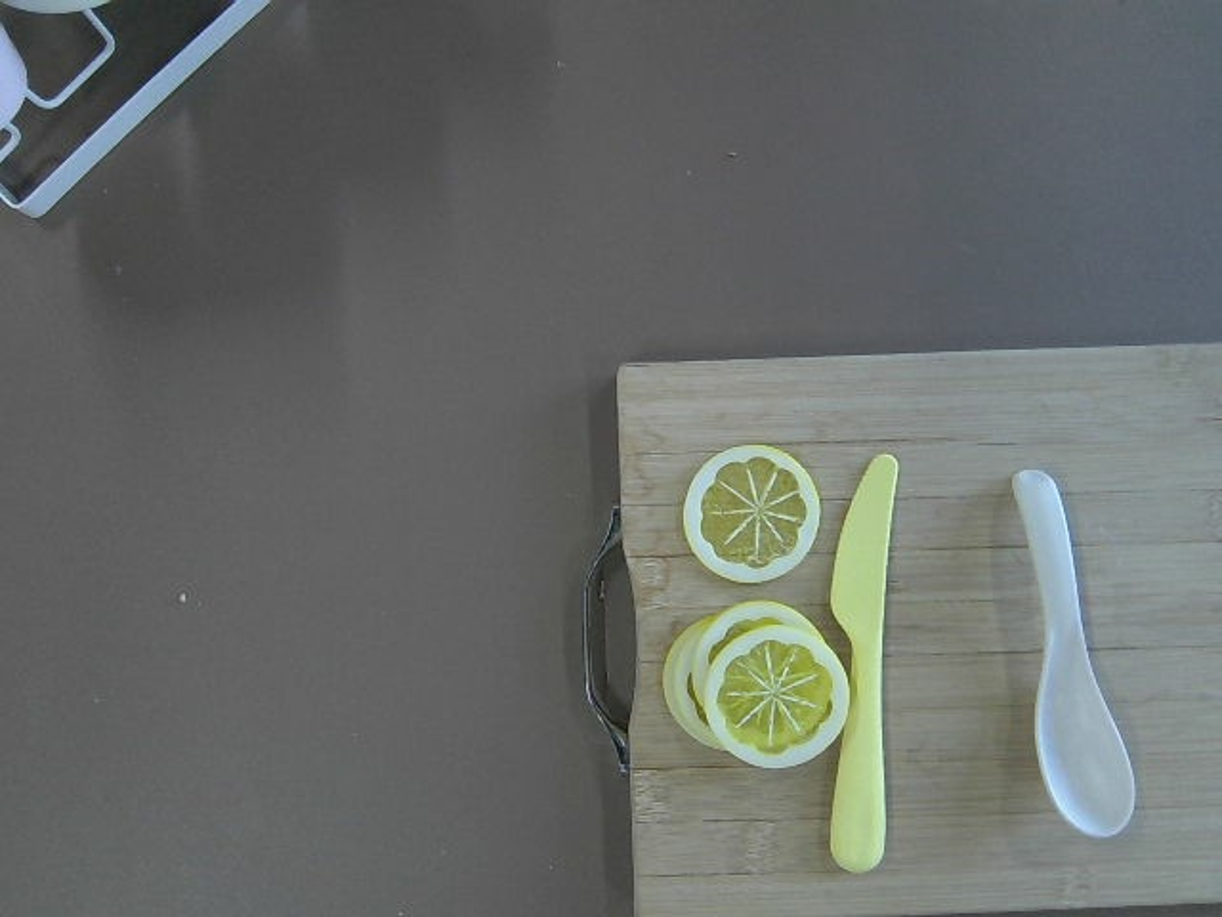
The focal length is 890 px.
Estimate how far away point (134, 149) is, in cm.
41.0
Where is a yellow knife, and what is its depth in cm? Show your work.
Position in the image: (863, 671)
Edges: (851, 872), (866, 469)
Apparent size = √((866 - 851)² + (872 - 469)²) = 403 px
True size ≈ 16.7 cm
Distance = focal length × true size / apparent size = 890 × 16.7 / 403 = 36.9 cm
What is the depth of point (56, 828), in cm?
39.0
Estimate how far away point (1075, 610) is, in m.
0.37
